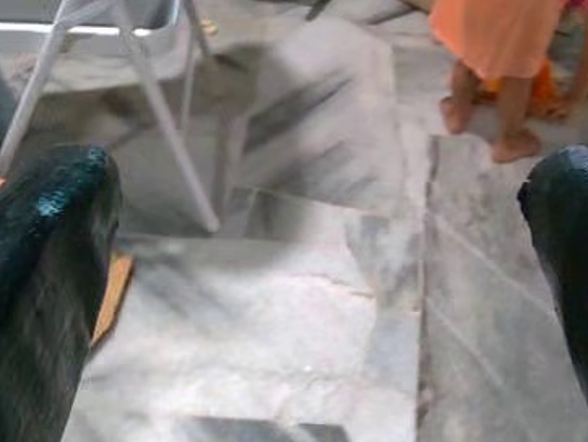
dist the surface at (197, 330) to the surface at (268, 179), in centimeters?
Somewhere around 35.1 cm.
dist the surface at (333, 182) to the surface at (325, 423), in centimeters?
Somewhere around 46.9 cm.
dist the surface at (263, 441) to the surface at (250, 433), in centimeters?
Somewhere around 2.0 cm.
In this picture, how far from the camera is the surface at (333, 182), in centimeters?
The surface at (333, 182) sits about 124.9 cm away.
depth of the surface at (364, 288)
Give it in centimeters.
Its depth is about 108.3 cm.
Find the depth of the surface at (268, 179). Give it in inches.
49.4 in or so.
